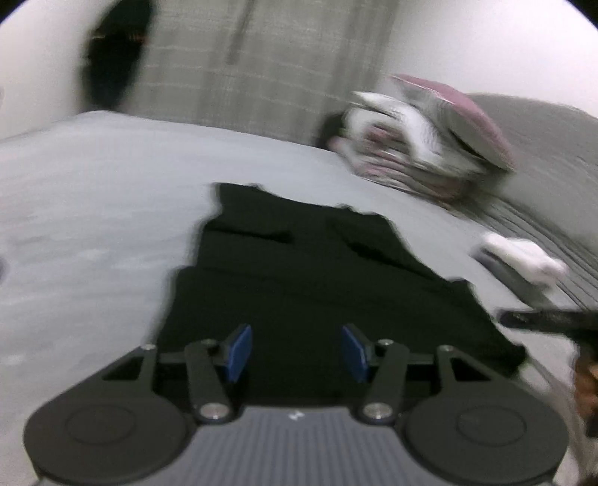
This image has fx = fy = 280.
Please report the distance between the lens and point (157, 420). Answer in meters. Answer: 0.051m.
Tell me how far into the scene point (304, 305) sits, measured from the camera. Answer in meters. Answer: 0.256m.
Which is closer to where the photo was taken from, point (340, 99) or point (210, 53)? Answer: Point (210, 53).
quick check: point (154, 356) or point (299, 242) closer to cam? Answer: Point (154, 356).
Could you tell me how far apart point (423, 170) and point (304, 305) really are in meters? Answer: 0.991m.
What's the camera depth reading for point (423, 170) in meters? Answer: 1.001m.
What's the distance between point (299, 242) and point (340, 99) in meters? Answer: 2.350m.
